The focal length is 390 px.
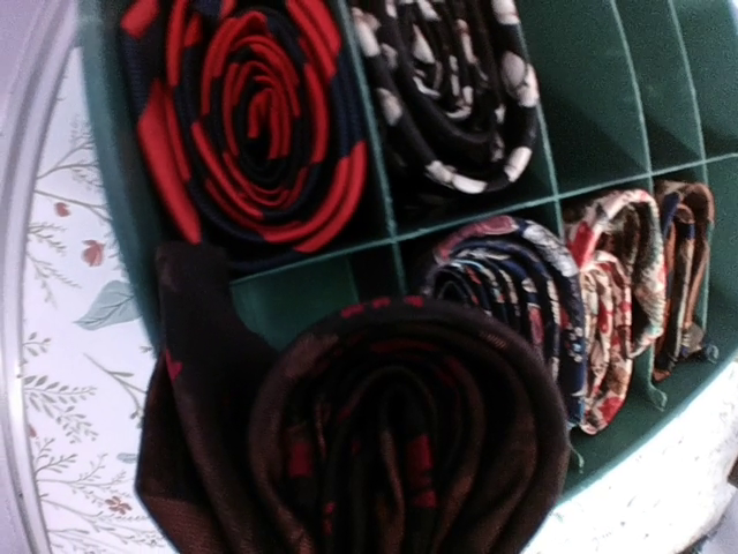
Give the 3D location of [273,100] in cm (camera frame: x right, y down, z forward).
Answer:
(-3.0, -5.5, 11.7)

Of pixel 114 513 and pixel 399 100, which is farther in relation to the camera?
pixel 114 513

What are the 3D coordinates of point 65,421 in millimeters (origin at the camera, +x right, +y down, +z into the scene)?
(-151, 75, 148)

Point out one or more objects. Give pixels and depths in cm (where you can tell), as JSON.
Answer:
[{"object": "dark brown-black tie", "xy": [404, 439]}, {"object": "beige flowered coil", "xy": [616, 300], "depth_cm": 14.9}, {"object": "navy paisley coil", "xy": [514, 289], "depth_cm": 13.3}, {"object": "red-and-navy striped spiral", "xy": [248, 122], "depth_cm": 11.6}]

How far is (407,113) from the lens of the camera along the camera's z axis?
0.105 m

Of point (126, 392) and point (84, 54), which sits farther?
point (126, 392)

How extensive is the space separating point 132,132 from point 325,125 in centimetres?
5.2

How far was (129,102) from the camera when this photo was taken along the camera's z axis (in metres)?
0.076

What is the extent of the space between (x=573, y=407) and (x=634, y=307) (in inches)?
2.40

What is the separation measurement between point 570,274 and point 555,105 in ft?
0.345

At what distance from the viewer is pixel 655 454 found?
29.4cm

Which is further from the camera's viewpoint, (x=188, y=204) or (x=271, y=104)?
(x=271, y=104)

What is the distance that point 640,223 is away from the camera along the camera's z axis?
133mm

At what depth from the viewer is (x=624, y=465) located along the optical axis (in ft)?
0.909

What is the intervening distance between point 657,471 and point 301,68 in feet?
1.570

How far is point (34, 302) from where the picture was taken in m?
0.136

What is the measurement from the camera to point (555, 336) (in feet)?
0.413

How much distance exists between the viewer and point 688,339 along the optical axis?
16.0cm
